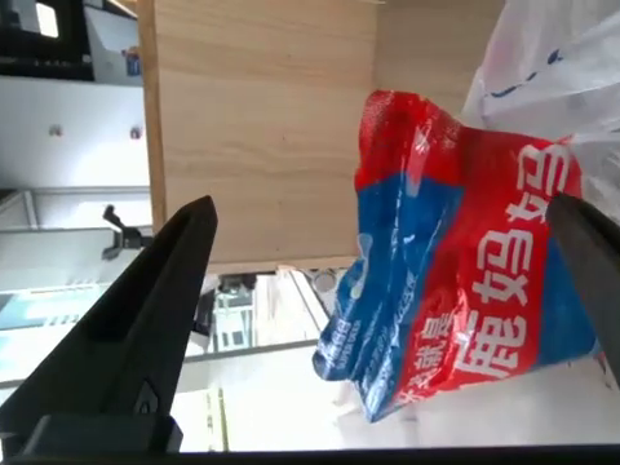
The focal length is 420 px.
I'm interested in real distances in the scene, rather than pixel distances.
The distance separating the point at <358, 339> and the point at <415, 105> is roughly 9.8 centimetres.
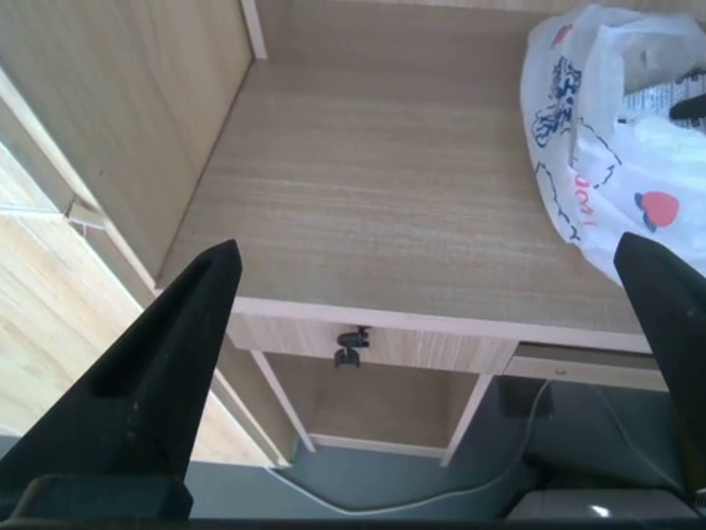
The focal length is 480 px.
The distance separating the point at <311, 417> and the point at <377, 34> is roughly 64.5 centimetres.
